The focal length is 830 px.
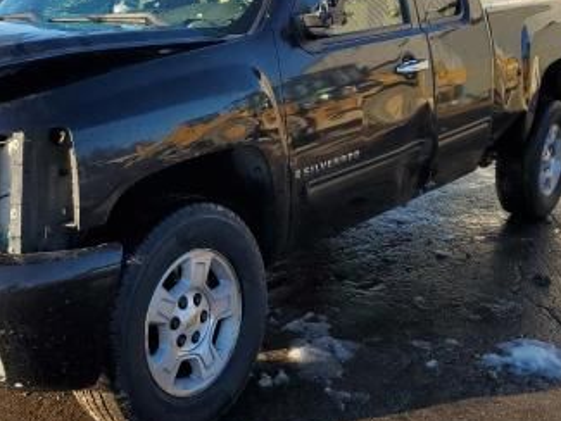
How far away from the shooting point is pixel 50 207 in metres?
2.48

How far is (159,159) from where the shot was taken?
2755 mm

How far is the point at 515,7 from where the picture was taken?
17.3 ft

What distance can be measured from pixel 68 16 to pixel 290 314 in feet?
6.04

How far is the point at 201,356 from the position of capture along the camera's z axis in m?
3.08

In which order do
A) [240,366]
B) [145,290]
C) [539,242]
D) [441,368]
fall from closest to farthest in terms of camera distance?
[145,290] < [240,366] < [441,368] < [539,242]

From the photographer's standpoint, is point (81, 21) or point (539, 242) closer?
point (81, 21)

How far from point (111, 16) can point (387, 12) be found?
137cm

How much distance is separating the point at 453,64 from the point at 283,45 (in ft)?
4.82

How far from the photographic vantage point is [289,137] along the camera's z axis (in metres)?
3.33

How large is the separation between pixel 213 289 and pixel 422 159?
1677 millimetres

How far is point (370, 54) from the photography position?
380 centimetres

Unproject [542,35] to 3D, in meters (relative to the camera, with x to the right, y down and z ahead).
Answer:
(1.71, -1.16, 5.58)

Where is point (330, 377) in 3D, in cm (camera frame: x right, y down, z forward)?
(20, 70, 363)

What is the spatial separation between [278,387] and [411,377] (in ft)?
1.95

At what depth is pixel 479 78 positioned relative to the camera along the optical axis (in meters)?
4.79

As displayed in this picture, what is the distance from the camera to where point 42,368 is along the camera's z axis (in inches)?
97.4

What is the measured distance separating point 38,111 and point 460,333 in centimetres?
250

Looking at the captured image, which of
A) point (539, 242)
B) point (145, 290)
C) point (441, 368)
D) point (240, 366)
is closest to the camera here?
point (145, 290)

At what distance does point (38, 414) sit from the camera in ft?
10.5

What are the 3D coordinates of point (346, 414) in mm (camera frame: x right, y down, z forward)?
(246, 787, 3337)

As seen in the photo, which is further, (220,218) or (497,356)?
(497,356)

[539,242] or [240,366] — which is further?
[539,242]
